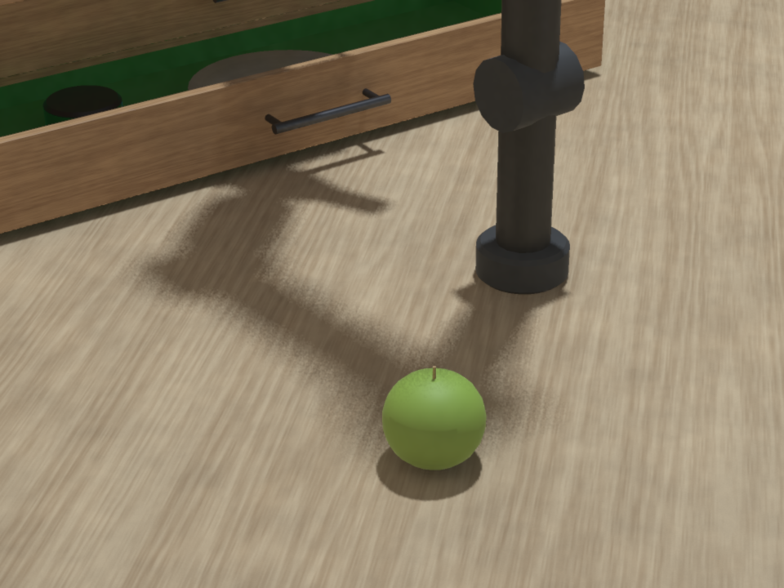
Which sits further from the lens, pixel (x=192, y=86) or pixel (x=565, y=54)? Pixel (x=192, y=86)
Looking at this photo, is pixel (x=564, y=19) or pixel (x=435, y=451) farther from where the picture was taken? Pixel (x=564, y=19)
Work out how far pixel (x=537, y=216) is from the camera's viewpoint. Give it in meters. Approximately 1.40 m
How far away does pixel (x=728, y=431) sit from the point where this was shot? Give it in meters. Approximately 1.23 m
